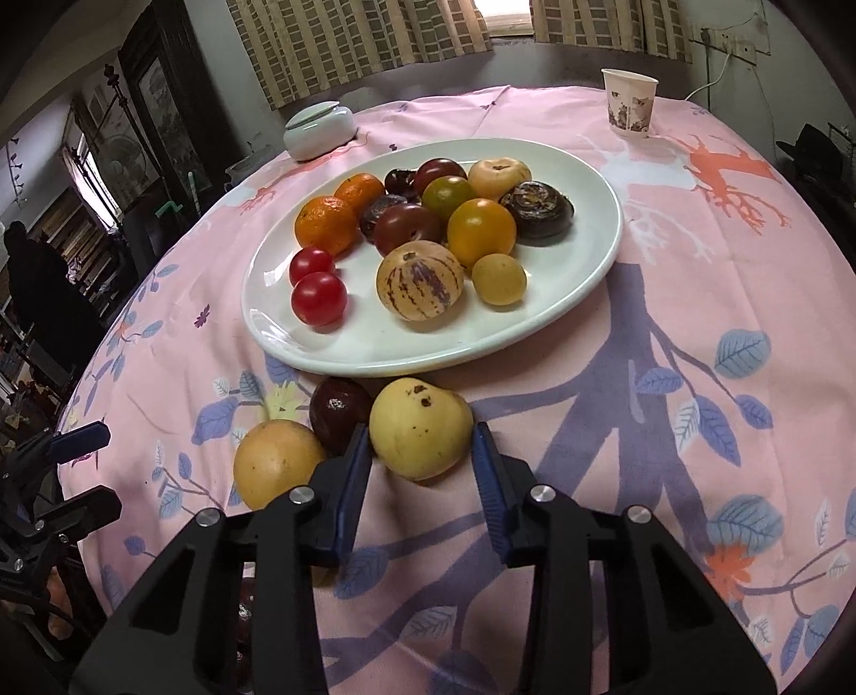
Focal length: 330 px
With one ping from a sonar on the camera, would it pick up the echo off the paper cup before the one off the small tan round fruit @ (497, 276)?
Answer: No
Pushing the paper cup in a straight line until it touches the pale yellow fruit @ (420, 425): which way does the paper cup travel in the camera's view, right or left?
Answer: Left
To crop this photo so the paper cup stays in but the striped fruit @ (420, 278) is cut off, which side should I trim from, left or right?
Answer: Left
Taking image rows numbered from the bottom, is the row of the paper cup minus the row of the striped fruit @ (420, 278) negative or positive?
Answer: Positive
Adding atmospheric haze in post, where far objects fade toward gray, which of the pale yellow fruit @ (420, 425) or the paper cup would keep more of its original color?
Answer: The pale yellow fruit
